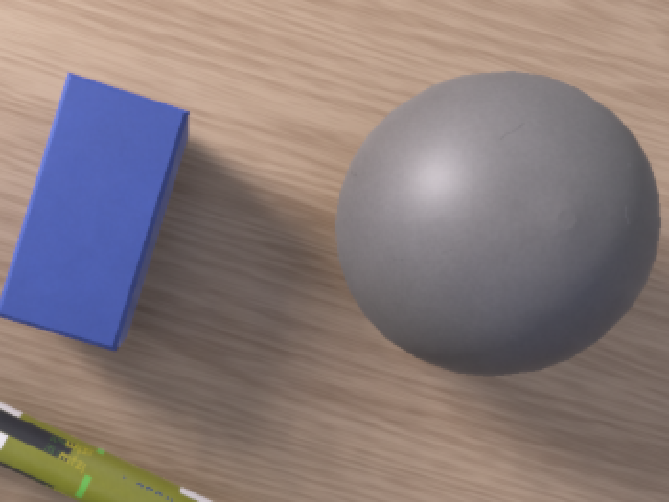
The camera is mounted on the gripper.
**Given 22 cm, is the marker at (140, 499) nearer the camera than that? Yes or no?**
Yes

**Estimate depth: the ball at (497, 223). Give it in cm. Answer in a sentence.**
The ball at (497, 223) sits 13.1 cm from the camera.

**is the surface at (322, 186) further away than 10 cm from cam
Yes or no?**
Yes

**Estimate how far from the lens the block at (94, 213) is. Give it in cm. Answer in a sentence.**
Seen from the camera, the block at (94, 213) lies at a depth of 14.7 cm.

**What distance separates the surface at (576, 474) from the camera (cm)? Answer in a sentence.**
From where the picture was taken, the surface at (576, 474) is about 20.5 cm away.

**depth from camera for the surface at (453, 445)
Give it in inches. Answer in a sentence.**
Relative to the camera, the surface at (453, 445) sits at a depth of 7.8 in.

